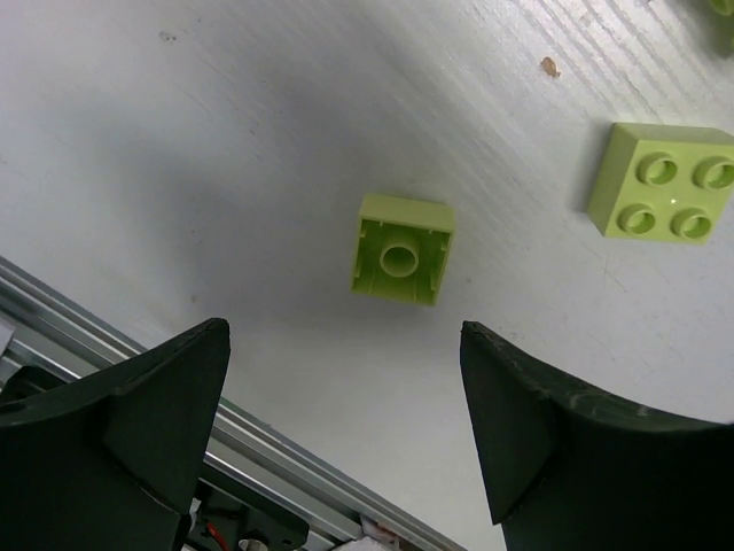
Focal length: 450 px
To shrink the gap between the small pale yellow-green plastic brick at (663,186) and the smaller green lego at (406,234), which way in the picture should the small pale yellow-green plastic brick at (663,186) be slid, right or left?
Left
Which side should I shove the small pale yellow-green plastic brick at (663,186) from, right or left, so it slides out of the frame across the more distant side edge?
Right
